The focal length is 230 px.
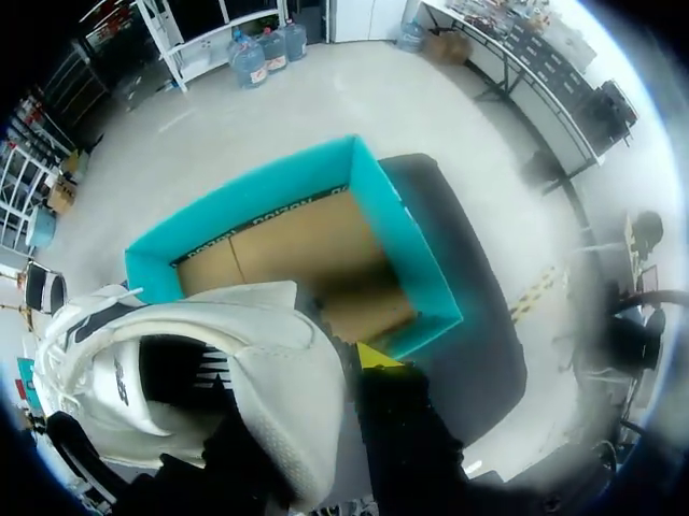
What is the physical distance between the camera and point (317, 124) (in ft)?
4.495

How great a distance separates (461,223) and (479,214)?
1.143 metres

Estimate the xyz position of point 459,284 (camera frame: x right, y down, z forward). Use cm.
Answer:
(23.9, 4.9, 40.0)

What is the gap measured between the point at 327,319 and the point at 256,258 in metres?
0.167

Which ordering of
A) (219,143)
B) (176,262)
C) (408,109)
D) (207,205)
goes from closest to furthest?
1. (207,205)
2. (176,262)
3. (219,143)
4. (408,109)

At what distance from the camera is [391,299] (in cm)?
38.7

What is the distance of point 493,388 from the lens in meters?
0.359

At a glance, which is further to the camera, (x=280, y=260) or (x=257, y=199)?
(x=280, y=260)

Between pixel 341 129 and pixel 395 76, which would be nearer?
pixel 341 129

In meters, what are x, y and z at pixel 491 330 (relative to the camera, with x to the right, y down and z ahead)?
(0.327, 0.151, 0.385)

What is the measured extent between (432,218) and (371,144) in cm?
114.5

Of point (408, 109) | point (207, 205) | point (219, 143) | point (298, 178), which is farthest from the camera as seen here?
point (408, 109)

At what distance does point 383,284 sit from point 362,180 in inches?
7.13

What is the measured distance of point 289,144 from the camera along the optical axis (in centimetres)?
132.8

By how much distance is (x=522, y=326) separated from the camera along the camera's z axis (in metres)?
1.164

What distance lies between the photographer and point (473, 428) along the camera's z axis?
34.0 centimetres

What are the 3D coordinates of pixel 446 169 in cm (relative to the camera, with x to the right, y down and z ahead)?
(75.1, -62.2, 135.2)

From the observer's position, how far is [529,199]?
4.485 ft

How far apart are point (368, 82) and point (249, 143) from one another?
1.142 m

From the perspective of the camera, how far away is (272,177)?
297 mm

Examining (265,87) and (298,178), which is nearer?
(298,178)

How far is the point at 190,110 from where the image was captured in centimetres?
140.5

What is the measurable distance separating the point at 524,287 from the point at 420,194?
1.462 m
